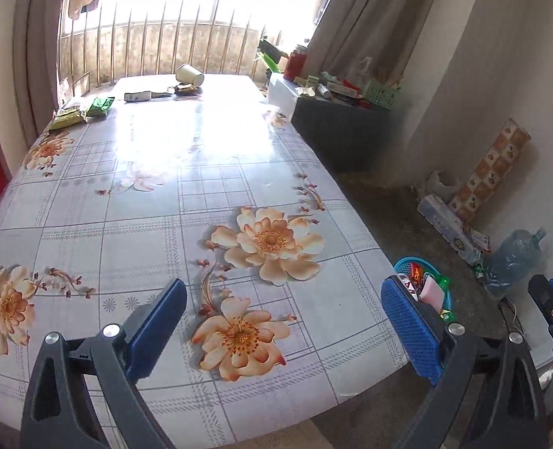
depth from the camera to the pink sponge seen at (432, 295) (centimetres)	58.1
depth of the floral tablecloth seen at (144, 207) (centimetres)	27.6
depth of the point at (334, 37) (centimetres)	97.7
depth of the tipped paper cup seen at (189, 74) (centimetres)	64.7
